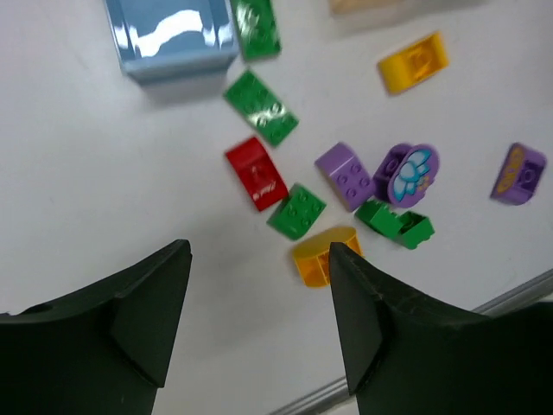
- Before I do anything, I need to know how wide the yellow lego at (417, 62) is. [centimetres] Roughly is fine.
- About 3 cm
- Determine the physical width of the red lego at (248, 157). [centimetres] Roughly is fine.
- About 3 cm
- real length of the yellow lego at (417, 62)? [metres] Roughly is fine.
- About 0.06 m
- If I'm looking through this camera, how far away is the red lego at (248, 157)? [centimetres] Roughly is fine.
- About 28 cm
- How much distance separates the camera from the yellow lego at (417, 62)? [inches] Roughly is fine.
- About 12 in
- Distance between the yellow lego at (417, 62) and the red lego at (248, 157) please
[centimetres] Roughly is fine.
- About 18 cm
